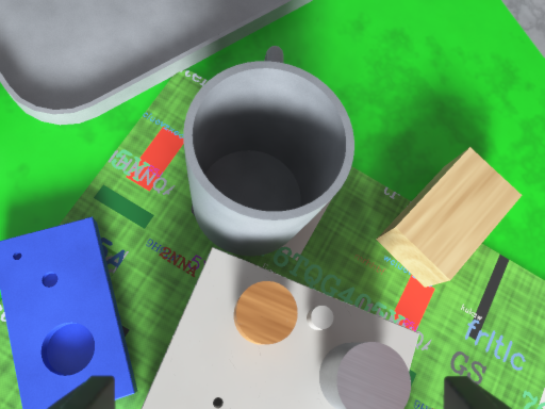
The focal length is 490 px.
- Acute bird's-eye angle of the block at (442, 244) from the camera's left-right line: 45 degrees
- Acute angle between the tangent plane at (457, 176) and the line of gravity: 90 degrees
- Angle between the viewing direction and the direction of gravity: 18 degrees
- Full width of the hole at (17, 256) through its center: 0.005 m
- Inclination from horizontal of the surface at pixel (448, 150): 0 degrees
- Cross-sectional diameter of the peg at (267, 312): 0.032 m
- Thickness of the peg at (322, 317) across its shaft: 0.012 m
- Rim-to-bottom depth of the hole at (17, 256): 0.004 m
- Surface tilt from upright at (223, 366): 90 degrees
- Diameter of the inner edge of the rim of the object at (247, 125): 0.079 m
